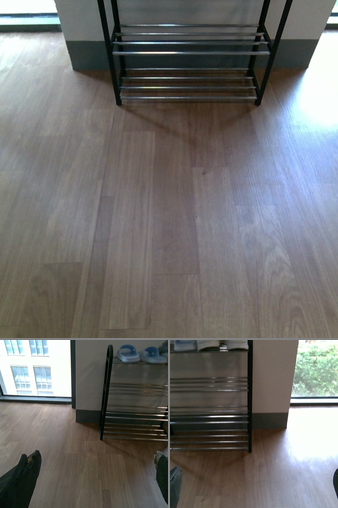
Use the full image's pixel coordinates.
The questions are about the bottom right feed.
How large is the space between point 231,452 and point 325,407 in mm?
873

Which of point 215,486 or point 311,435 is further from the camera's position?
point 311,435

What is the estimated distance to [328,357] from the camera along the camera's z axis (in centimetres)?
132.4

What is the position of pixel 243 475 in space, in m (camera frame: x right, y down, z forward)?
(-0.047, 0.233, 0.813)

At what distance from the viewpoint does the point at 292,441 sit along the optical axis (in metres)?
1.05

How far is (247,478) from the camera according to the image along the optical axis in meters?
0.80

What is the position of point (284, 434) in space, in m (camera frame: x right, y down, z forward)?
(0.178, 0.063, 1.103)

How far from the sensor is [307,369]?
1.35 meters

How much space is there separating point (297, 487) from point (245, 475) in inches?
8.97

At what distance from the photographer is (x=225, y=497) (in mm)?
713

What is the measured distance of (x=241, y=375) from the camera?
96.6 cm

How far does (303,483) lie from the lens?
2.574ft

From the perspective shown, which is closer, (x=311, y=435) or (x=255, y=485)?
(x=255, y=485)

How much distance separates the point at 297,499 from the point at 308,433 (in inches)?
19.65

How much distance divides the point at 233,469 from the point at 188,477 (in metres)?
0.20

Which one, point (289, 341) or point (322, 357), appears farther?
point (322, 357)

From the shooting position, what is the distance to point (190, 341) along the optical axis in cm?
66.8

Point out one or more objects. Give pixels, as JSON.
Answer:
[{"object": "whole rack", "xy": [202, 384]}]
